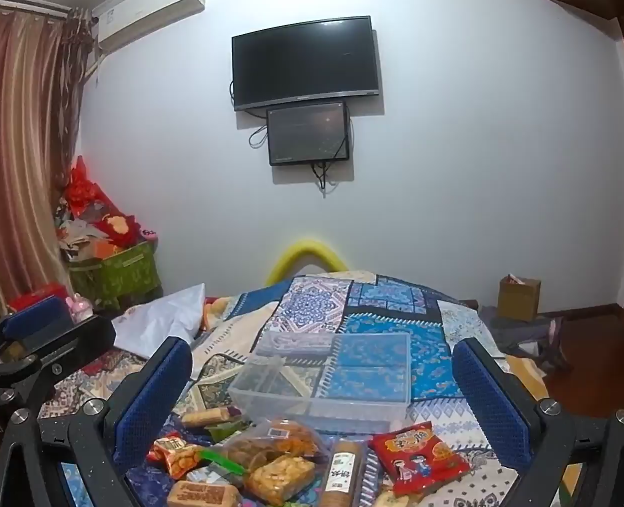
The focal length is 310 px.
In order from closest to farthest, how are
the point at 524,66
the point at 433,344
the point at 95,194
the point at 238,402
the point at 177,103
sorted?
the point at 238,402 < the point at 433,344 < the point at 524,66 < the point at 177,103 < the point at 95,194

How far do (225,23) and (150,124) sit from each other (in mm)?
747

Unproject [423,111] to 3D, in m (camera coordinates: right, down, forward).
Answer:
(0.534, -0.686, 1.314)

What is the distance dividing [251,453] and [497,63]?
1.789m

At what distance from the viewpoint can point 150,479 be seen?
0.291 metres

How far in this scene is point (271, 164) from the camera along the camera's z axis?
1.457 metres

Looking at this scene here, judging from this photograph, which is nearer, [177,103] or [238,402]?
[238,402]

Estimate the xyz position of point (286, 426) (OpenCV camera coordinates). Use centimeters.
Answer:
(-3.4, 22.1, 35.0)

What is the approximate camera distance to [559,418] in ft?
0.170

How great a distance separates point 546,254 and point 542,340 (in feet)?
1.807

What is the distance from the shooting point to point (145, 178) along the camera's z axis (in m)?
1.689

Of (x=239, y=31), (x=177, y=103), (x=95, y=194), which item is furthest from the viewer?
(x=95, y=194)

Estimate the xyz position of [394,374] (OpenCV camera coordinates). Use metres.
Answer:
(0.140, 0.206, 0.486)

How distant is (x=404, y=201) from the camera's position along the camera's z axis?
57.37 inches

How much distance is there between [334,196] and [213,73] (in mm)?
976

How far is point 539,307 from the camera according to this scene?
1455 millimetres

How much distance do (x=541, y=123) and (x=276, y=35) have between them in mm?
1437

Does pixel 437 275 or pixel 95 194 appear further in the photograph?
pixel 95 194

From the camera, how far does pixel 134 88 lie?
154.6 centimetres

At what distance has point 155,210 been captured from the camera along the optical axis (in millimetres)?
1731

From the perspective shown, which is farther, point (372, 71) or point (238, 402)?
point (372, 71)

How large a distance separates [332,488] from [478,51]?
5.779 feet

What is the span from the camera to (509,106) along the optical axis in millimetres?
1203
